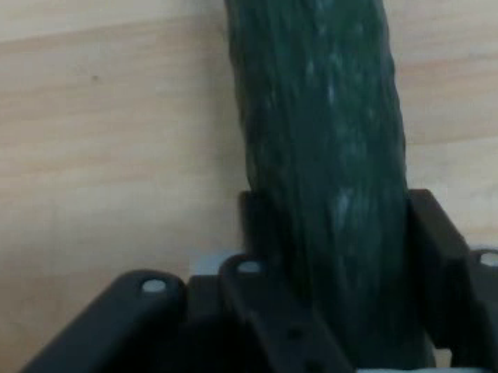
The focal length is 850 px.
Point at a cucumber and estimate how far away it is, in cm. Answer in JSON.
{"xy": [307, 24], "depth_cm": 17.9}
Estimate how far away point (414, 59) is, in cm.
22.3
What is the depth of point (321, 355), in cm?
11.4
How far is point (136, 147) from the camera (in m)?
0.227
